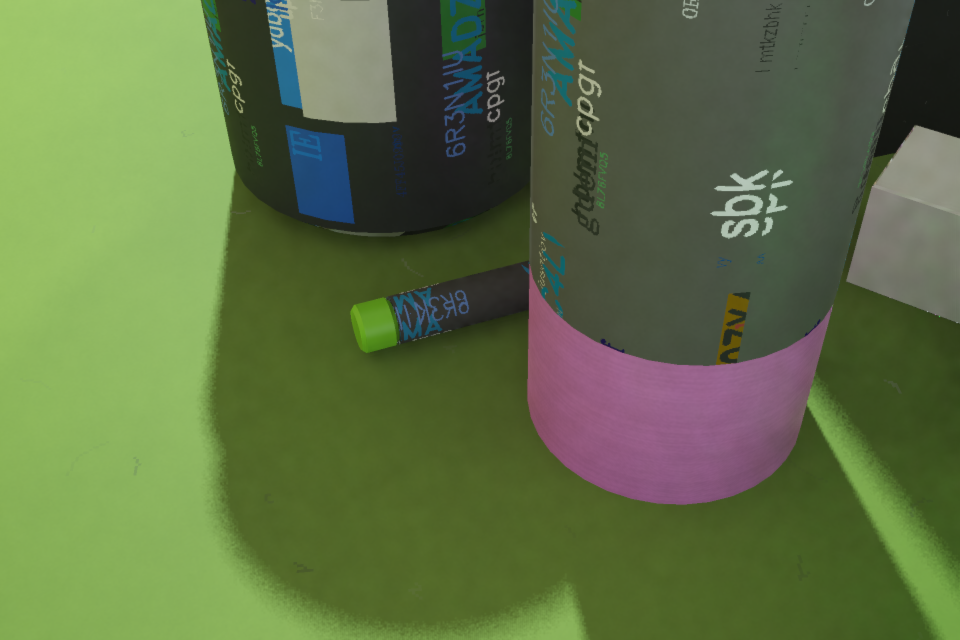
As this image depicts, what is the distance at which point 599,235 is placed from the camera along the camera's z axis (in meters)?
0.189

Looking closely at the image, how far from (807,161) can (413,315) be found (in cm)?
10.8

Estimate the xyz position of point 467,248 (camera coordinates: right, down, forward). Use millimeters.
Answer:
(-3, -18, 288)

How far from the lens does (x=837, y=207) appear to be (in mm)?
185

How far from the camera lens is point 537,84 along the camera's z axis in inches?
7.41

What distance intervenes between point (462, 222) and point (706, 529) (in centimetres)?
11.1

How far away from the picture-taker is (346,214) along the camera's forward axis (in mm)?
280

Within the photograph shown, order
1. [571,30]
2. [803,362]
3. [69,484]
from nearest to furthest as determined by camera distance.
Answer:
1. [571,30]
2. [803,362]
3. [69,484]

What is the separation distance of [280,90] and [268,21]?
0.057 ft

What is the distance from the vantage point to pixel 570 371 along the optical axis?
0.216 meters

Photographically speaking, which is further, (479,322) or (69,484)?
(479,322)

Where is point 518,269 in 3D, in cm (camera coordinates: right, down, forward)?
(0.9, -1.2, 26.4)

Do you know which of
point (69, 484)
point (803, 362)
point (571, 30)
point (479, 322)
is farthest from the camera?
point (479, 322)

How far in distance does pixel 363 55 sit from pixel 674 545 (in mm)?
124

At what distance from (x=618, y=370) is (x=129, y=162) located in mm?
176

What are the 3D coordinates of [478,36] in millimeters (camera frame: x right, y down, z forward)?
(0, -64, 255)

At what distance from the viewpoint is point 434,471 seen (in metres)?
0.235

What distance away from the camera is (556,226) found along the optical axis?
0.648 ft

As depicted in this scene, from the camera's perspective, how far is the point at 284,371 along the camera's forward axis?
0.842 ft

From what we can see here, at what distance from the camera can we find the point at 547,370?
224 mm

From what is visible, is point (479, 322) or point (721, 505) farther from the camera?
point (479, 322)

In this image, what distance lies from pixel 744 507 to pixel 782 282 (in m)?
0.058
